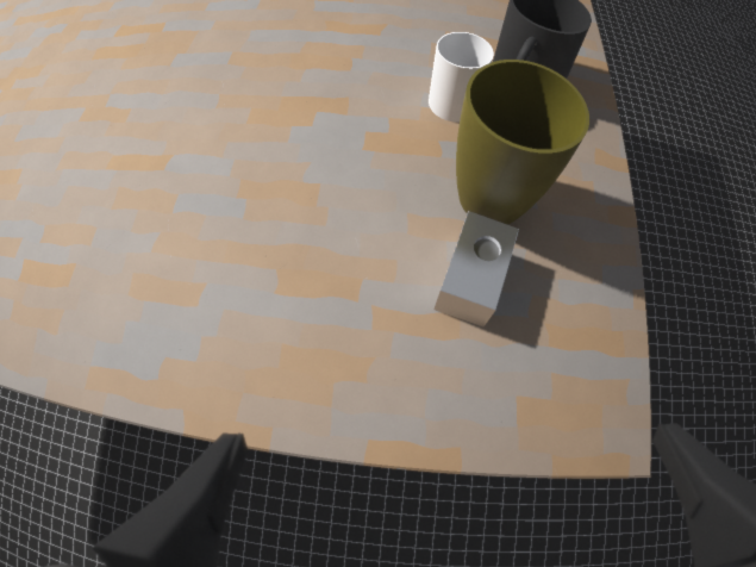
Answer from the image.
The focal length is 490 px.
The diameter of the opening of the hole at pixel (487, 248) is 2 cm.
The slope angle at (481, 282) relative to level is 0 deg.
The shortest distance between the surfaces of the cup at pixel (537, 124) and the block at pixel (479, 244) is 1 cm.
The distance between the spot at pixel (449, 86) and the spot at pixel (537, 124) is 10 cm.
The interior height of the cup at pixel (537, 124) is 13 cm.
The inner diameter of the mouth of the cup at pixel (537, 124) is 9 cm.
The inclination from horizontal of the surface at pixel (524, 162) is 89 deg.
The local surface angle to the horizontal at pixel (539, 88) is 89 deg.
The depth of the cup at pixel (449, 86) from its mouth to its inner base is 7 cm.
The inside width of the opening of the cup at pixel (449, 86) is 5 cm.
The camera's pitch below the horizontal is 68 deg.
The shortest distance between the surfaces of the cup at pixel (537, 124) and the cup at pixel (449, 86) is 5 cm.
